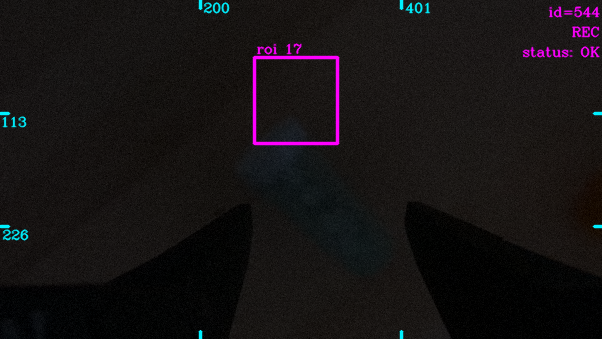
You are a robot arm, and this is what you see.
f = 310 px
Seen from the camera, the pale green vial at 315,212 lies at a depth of 4.8 in.
